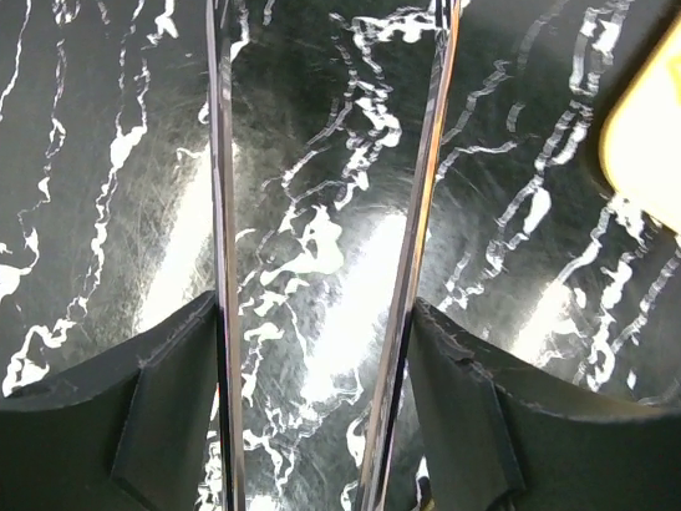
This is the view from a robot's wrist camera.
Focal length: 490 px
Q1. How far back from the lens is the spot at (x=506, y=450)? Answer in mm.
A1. It's about 72mm away.

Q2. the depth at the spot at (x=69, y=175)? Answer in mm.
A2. The spot at (x=69, y=175) sits about 272mm away.

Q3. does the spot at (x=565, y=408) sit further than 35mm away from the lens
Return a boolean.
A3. True

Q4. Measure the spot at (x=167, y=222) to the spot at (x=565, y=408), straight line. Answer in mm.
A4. That's roughly 254mm.

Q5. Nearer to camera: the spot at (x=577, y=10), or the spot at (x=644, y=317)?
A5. The spot at (x=577, y=10).

